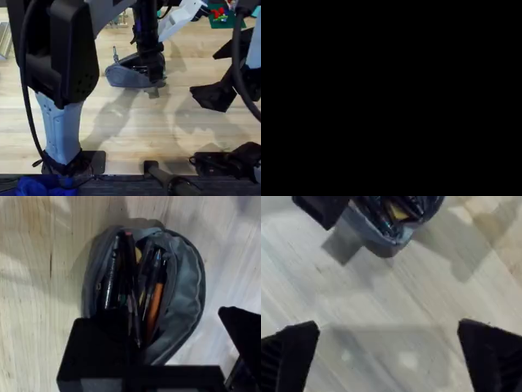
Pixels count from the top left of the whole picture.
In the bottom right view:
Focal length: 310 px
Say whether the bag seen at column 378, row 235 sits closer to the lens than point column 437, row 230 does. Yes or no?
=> Yes
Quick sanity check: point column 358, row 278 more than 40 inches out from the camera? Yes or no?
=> No
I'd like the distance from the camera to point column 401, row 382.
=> 16.4 inches
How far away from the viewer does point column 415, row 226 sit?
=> 15.3 inches
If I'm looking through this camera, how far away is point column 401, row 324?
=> 16.5 inches
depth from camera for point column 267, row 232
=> 15.6 inches
